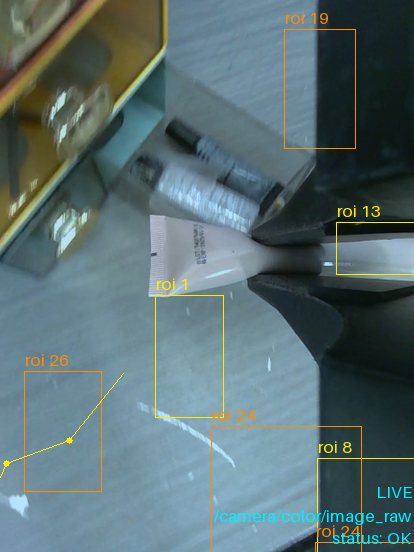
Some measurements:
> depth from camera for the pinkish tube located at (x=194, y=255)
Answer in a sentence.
The camera is 13.3 centimetres from the pinkish tube located at (x=194, y=255).
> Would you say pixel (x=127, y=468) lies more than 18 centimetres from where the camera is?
yes
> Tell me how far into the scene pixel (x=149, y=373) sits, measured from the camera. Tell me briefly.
Somewhere near 27.0 centimetres.
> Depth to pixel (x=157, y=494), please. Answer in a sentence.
I'd say 26.1 centimetres.
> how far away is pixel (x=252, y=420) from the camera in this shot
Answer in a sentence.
Its depth is about 27.3 centimetres.
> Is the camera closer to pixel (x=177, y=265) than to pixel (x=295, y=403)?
yes
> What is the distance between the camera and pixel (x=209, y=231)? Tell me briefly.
13.4 centimetres, roughly.
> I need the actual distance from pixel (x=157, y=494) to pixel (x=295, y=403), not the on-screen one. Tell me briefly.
Around 11.4 centimetres.
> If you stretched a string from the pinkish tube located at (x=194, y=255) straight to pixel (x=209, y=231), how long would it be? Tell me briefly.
Straight line: 1.0 centimetres.
